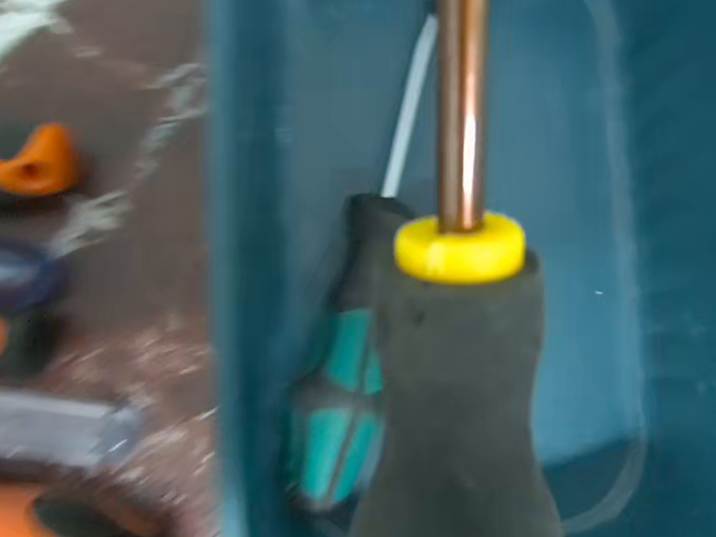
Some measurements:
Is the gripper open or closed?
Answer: can't tell, no gripper fingers in view
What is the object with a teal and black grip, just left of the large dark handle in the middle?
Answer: a screwdriver
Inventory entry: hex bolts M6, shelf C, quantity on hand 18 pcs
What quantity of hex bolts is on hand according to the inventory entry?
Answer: 18 pcs
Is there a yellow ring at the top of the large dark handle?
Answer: yes
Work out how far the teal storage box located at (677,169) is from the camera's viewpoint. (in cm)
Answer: 22.2
